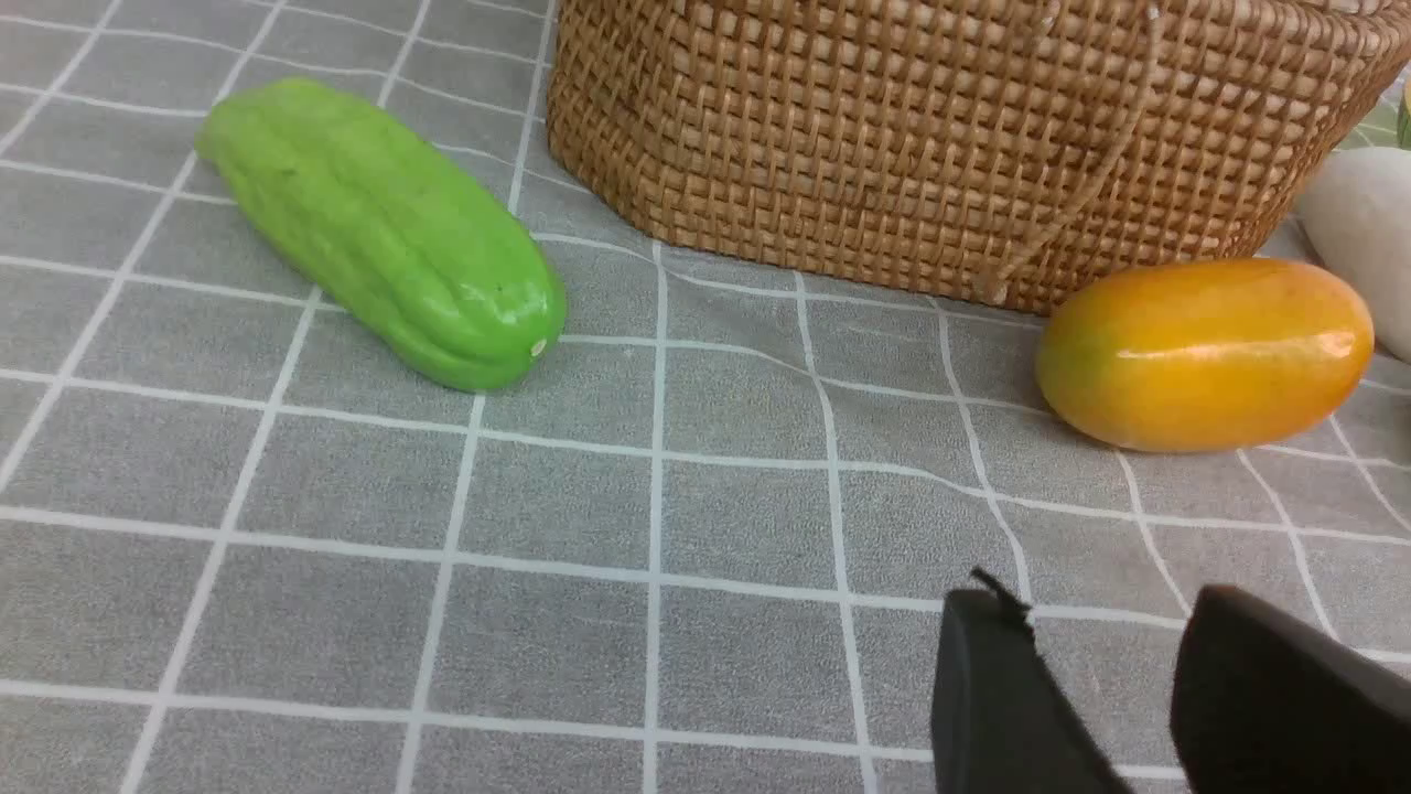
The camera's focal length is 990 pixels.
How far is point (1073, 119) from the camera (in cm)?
28.3
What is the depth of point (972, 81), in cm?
27.8
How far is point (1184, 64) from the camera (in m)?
0.27
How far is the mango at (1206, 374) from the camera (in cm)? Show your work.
Real span: about 5.5 cm
Edges: (1196, 263), (1213, 449)
Apparent span = sqrt((1213 - 1196)^2 + (449 - 263)^2) = 187 px
Distance = focal length * real span / apparent span = 990 * 5.5 / 187 = 29.1 cm
